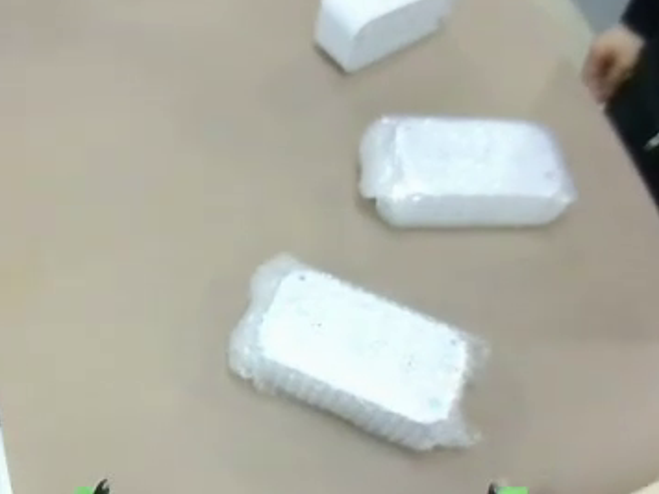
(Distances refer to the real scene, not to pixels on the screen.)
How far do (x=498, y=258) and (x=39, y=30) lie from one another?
0.477 metres

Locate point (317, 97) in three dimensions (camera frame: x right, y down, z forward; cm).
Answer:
(-0.9, -13.5, 59.3)

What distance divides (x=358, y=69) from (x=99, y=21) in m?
0.255

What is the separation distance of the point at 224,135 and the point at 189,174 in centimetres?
4.9

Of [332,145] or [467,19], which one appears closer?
[332,145]

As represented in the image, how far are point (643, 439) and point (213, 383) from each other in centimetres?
34.3

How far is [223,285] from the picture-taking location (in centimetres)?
49.4

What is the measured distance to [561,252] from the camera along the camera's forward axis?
1.823 ft

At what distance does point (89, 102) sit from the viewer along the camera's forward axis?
0.559m

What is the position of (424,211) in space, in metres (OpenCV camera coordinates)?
(0.074, -0.028, 0.517)

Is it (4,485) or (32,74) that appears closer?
(4,485)

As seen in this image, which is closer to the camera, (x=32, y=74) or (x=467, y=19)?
(x=32, y=74)

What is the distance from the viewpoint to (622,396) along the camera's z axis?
0.501 metres

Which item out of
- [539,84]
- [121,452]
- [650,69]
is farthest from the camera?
[650,69]

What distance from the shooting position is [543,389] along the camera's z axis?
19.44 inches

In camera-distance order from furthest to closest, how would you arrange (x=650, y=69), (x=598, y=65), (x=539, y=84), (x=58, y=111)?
(x=598, y=65) → (x=650, y=69) → (x=539, y=84) → (x=58, y=111)

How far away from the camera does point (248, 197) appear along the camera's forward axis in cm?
53.4

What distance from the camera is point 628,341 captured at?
526 millimetres

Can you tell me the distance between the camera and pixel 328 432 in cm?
45.5

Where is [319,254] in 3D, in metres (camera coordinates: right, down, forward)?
(-0.008, 0.006, 0.518)

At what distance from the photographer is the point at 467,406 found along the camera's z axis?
479 mm

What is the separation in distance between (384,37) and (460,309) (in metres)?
0.257

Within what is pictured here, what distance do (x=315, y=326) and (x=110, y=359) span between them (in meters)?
0.151
